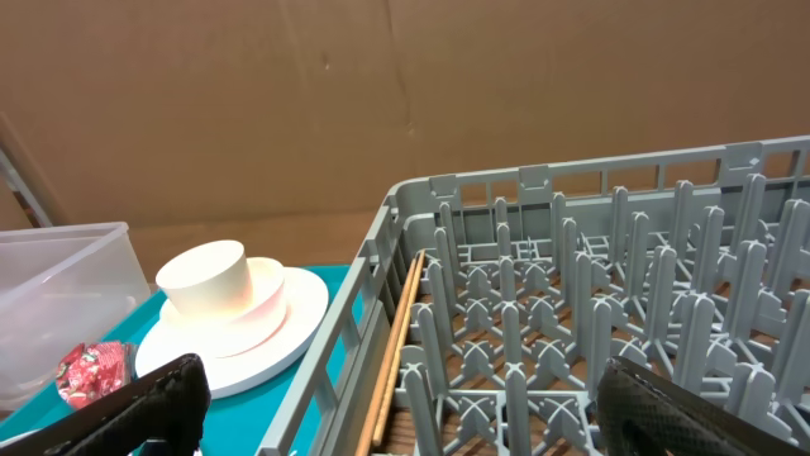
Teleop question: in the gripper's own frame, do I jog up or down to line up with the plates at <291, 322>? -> Down
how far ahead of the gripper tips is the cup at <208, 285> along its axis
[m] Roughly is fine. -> 0.23 meters
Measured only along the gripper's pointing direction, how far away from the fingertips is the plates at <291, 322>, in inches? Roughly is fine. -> 10 inches
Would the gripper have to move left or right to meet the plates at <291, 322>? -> Left
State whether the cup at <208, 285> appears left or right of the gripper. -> Left
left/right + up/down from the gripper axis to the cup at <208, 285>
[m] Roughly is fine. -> Left 0.17 meters, down 0.12 meters
